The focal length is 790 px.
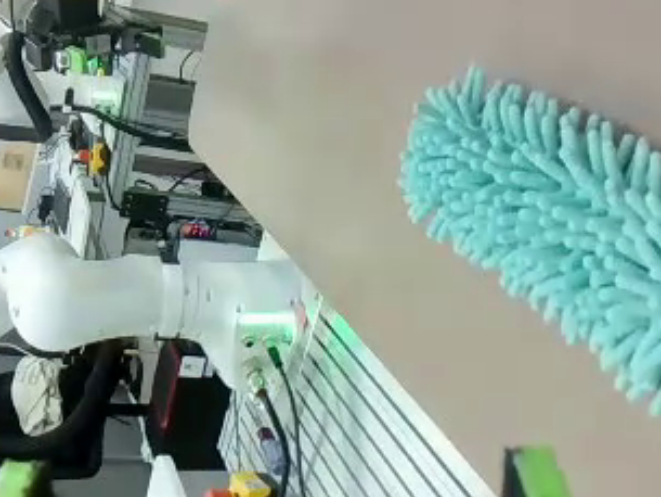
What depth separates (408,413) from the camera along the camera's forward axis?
81.6 centimetres

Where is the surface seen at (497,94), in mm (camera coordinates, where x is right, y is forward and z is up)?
(105, 474, 95)

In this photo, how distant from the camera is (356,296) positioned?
659 mm

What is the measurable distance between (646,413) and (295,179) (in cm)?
49.3

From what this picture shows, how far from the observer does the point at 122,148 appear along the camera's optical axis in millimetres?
2401

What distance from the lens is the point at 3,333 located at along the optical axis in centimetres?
92.1

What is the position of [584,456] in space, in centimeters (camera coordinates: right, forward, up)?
(14.3, 41.1, -11.4)

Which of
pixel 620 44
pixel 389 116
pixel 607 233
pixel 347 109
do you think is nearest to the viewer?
pixel 607 233

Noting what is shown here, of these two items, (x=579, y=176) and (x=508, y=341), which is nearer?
(x=579, y=176)

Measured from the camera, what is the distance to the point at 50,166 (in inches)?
131.43

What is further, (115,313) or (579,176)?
(115,313)

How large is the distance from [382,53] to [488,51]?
0.150 meters

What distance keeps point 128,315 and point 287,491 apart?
32.8 cm

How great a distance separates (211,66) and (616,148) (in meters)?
0.782

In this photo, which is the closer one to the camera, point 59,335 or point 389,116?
point 389,116

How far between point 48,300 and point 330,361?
360 millimetres

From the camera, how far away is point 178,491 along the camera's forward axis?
1.192 meters

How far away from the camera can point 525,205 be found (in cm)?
42.1

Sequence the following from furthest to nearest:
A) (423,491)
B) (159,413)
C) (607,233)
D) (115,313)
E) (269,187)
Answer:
1. (159,413)
2. (115,313)
3. (269,187)
4. (423,491)
5. (607,233)

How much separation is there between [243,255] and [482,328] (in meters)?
2.266

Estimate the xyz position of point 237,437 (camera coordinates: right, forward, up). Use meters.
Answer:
(-0.146, 1.219, -0.302)

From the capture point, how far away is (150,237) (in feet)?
9.057

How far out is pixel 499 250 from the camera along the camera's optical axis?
440mm
